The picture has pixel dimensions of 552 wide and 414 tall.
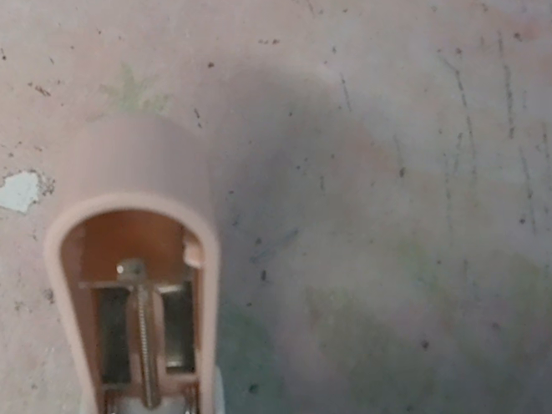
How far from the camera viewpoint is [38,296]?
12.4cm

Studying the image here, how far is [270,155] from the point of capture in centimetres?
14.1

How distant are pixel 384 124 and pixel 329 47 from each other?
0.023 metres

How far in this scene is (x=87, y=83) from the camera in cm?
13.7

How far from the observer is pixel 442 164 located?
0.148 meters

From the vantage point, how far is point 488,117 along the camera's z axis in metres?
0.152

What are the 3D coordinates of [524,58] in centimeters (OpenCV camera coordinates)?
(5.8, -3.4, 15.7)

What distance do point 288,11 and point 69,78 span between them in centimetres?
5.8

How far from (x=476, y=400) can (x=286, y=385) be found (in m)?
0.041

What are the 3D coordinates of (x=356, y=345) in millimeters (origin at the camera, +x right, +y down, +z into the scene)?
(16, 29, 135)

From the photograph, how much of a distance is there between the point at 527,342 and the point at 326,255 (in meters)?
0.046

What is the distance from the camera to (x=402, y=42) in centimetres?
15.3

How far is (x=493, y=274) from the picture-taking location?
0.472 ft

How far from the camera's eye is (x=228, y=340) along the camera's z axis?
0.130 meters

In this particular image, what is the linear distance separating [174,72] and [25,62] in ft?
0.127

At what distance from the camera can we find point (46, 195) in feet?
0.425

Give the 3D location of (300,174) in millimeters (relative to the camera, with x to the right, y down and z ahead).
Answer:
(4, -7, 141)

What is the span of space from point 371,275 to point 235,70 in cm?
5.6
